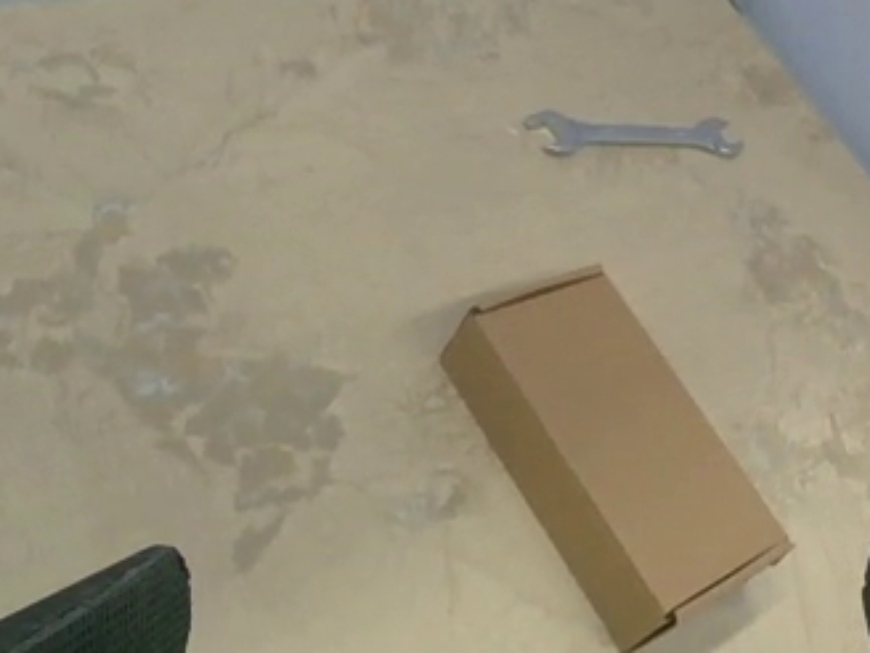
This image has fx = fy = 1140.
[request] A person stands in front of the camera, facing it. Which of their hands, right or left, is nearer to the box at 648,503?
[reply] left
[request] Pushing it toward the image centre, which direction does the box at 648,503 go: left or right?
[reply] left
